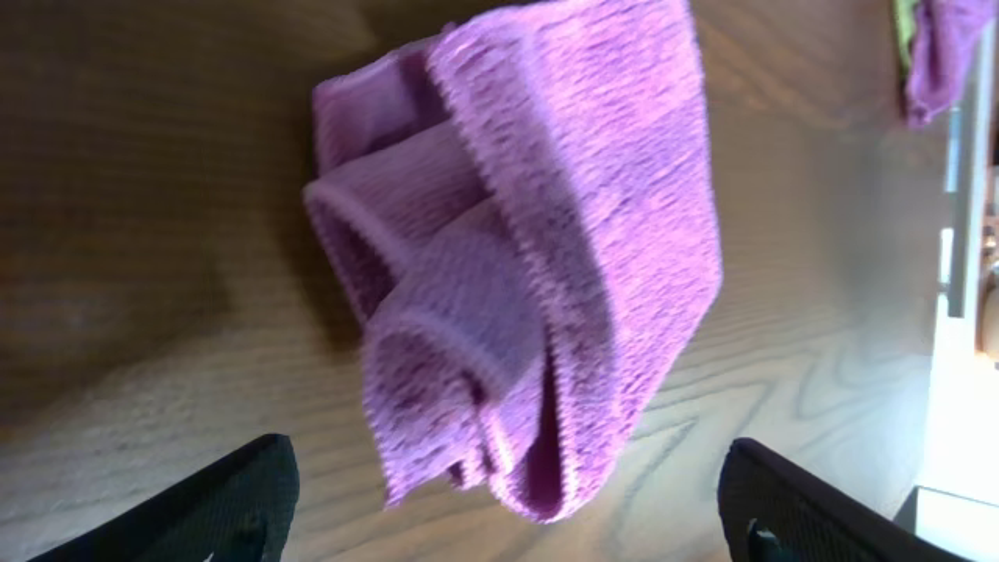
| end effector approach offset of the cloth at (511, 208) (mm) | 28 |
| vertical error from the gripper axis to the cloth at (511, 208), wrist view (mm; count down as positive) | -40 |
